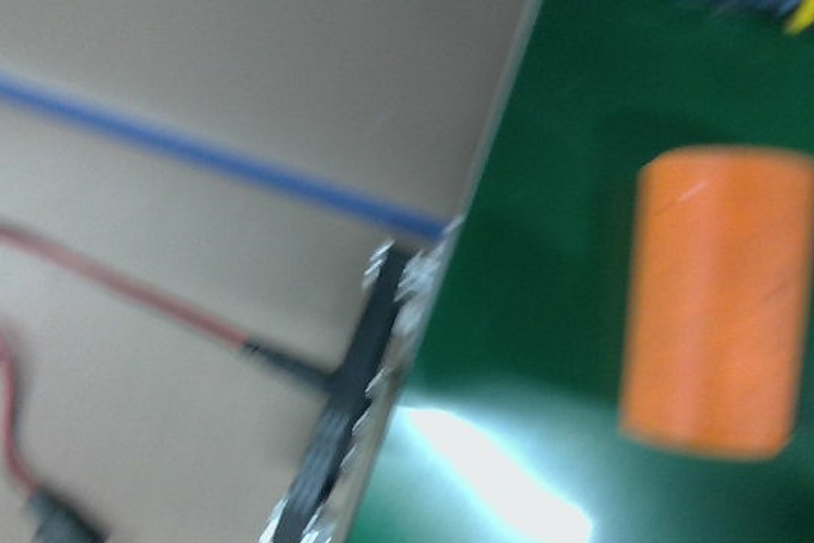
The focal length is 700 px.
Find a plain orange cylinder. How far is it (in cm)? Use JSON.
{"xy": [726, 223], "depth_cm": 19.6}
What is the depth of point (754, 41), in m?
0.208
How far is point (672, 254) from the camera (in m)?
0.204
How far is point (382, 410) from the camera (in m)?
0.231
